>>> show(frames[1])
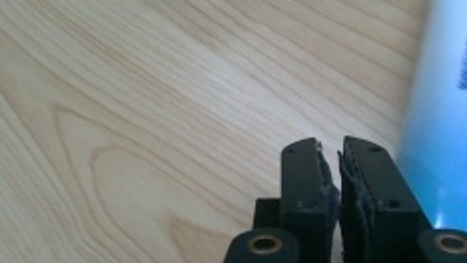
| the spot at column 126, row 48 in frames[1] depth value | 184 millimeters |
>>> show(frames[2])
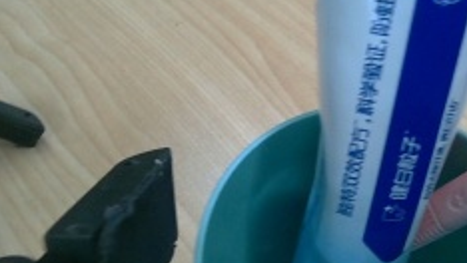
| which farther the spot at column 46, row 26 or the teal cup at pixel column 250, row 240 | The spot at column 46, row 26 |
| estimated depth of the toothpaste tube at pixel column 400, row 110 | 85 millimeters |
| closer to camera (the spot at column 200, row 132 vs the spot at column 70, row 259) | The spot at column 70, row 259 |
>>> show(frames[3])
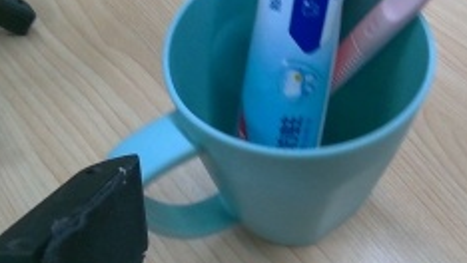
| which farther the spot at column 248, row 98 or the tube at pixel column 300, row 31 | The spot at column 248, row 98 |
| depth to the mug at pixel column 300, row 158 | 117 millimeters |
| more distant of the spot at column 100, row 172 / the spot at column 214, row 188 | The spot at column 214, row 188 |
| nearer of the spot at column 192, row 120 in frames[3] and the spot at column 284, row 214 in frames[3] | The spot at column 192, row 120 in frames[3] |
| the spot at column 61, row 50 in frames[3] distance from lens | 294 millimeters |
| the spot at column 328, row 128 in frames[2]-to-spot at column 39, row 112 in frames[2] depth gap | 195 millimeters |
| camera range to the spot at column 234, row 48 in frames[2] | 299 millimeters |
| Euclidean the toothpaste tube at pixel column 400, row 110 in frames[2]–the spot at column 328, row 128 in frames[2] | 17 millimeters |
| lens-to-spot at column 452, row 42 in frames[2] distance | 80 millimeters |
